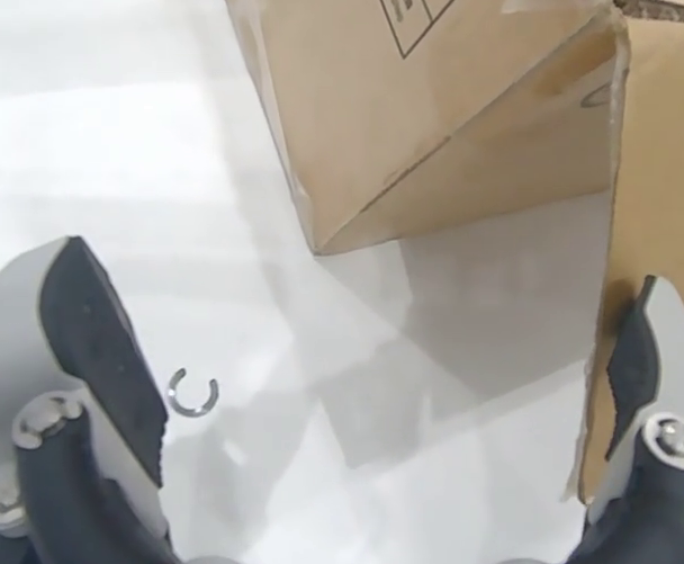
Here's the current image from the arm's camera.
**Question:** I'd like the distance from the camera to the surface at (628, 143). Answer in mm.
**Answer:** 110 millimeters, roughly.

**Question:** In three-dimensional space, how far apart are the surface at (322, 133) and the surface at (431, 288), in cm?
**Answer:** About 10 centimeters, straight-line.

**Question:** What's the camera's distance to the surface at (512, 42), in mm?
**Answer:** Around 123 millimeters.

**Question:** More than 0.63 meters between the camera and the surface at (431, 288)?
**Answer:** Nope.

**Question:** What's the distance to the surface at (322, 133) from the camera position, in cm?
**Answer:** Maybe 21 centimeters.

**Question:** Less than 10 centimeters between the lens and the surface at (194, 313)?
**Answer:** Nope.

